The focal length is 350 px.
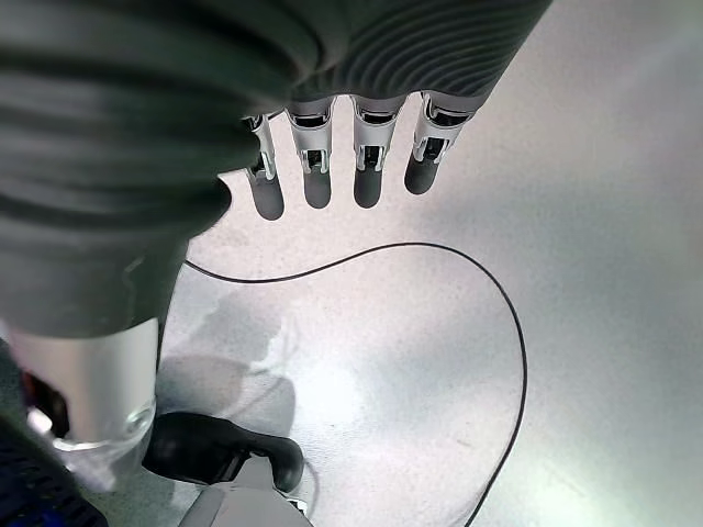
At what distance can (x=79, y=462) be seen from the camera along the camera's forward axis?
7.9cm

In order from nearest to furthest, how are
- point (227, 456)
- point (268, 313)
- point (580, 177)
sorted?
point (227, 456) → point (268, 313) → point (580, 177)

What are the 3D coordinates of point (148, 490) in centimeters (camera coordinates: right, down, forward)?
(-22.0, 25.1, 40.4)

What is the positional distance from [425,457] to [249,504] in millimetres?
310

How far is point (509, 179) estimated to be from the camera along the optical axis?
626 mm

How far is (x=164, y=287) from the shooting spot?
0.204ft

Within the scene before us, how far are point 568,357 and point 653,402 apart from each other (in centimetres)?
18.3

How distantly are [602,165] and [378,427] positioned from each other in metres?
0.672

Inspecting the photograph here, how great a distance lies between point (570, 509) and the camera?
0.512 m

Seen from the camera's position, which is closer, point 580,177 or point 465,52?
point 465,52

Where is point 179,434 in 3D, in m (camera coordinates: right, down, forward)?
(-0.172, 0.173, 0.380)

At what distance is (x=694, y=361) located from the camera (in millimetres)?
629

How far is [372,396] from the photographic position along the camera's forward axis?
488 millimetres

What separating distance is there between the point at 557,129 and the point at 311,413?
70.4 cm

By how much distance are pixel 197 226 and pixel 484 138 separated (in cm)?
69.7

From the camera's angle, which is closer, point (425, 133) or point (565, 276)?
point (425, 133)

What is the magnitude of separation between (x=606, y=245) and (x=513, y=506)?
0.486 meters

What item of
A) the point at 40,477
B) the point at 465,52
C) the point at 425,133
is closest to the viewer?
the point at 465,52

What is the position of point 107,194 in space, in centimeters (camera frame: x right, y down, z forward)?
(-2.5, -0.9, 3.8)

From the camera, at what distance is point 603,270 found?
626 mm

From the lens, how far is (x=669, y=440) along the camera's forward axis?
57.7 cm

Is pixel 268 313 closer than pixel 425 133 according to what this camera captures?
No

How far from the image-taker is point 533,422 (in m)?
0.530
